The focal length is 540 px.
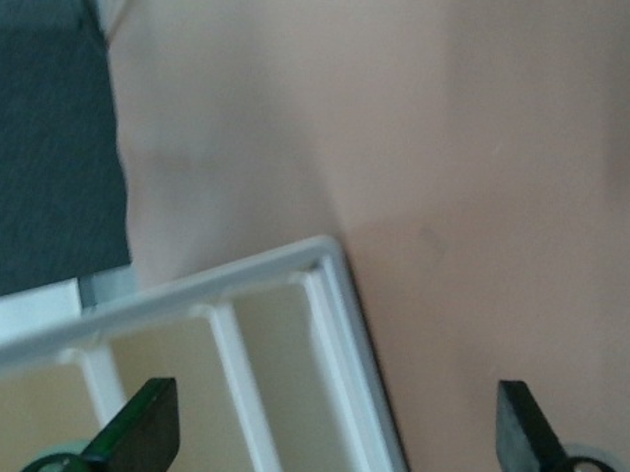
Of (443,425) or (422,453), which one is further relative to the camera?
(422,453)

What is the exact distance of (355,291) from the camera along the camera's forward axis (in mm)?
362

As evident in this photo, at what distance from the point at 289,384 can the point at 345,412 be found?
1.85 inches

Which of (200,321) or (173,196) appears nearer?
(200,321)

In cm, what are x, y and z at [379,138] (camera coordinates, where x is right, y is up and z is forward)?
(3.7, 5.6, 30.9)

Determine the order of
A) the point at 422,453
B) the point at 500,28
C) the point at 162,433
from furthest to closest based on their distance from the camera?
the point at 422,453 → the point at 500,28 → the point at 162,433

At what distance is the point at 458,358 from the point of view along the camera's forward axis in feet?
0.98

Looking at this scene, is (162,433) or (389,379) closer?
(162,433)

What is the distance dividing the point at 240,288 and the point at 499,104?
0.572 ft

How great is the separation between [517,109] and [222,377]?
213mm

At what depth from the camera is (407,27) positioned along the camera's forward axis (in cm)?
27.3

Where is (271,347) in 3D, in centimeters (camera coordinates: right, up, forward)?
(-2.5, -6.7, 33.8)

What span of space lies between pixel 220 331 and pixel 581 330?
7.48 inches

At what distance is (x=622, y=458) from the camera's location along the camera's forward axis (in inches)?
9.06

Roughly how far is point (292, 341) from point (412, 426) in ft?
0.31

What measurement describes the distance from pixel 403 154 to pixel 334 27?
90mm

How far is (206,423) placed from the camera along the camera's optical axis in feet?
1.01

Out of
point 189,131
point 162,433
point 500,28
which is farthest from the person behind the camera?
point 189,131

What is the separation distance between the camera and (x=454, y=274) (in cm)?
28.6

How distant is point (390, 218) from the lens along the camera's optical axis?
1.039ft

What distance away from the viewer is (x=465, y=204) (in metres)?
0.27

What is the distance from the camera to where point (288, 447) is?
0.33 metres

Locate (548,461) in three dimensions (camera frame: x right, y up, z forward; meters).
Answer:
(0.050, -0.048, 0.113)
